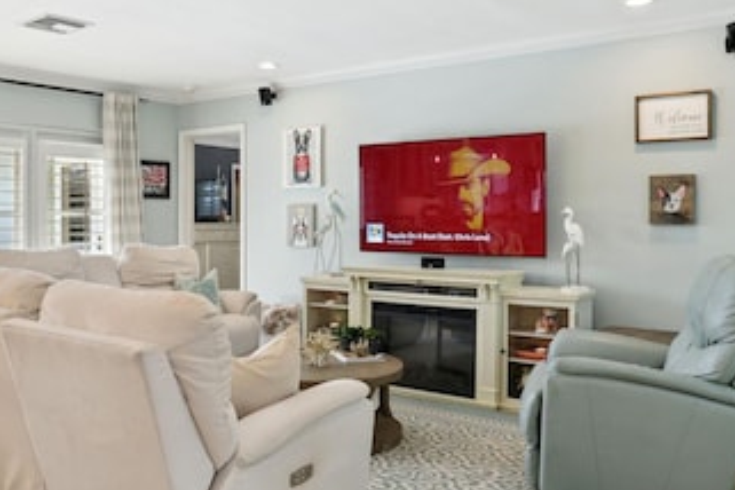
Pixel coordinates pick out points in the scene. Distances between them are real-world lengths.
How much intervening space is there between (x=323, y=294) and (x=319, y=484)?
137 inches

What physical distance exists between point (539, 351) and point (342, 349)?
51.1 inches

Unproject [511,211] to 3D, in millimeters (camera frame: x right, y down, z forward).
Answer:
(964, -229, 5306)

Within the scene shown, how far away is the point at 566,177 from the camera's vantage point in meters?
5.24

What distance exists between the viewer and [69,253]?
515 cm

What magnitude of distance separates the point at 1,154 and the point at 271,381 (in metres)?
4.41

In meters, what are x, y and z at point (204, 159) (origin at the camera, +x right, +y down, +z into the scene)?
(-1.84, -0.97, 8.19)

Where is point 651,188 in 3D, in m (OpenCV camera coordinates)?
(1.74, -0.35, 4.94)

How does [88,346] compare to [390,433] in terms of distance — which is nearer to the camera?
[88,346]

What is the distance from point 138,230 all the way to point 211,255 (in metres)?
1.51

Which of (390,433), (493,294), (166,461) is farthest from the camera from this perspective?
(493,294)

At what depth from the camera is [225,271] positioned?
327 inches

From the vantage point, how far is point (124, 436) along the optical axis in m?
1.96

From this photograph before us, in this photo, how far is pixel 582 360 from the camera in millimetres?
3210

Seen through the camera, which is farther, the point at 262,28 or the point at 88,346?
the point at 262,28

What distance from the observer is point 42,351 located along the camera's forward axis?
2.09 meters

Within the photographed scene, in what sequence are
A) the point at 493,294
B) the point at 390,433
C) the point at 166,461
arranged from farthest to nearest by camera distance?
the point at 493,294
the point at 390,433
the point at 166,461

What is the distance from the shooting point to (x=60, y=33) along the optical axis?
462 cm

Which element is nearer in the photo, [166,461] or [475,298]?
[166,461]

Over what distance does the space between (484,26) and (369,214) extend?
1710 mm

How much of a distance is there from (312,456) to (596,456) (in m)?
1.38

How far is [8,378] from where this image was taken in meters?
2.36

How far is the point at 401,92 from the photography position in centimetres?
587
